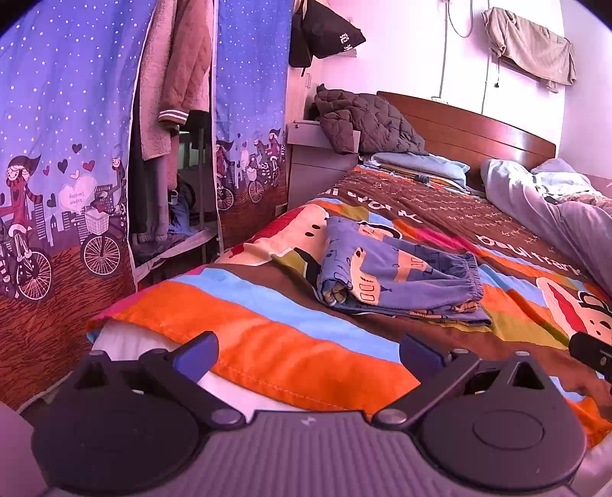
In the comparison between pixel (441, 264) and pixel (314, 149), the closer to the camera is pixel (441, 264).
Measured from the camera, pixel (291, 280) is 307 mm away.
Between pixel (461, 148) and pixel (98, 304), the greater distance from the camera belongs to pixel (461, 148).
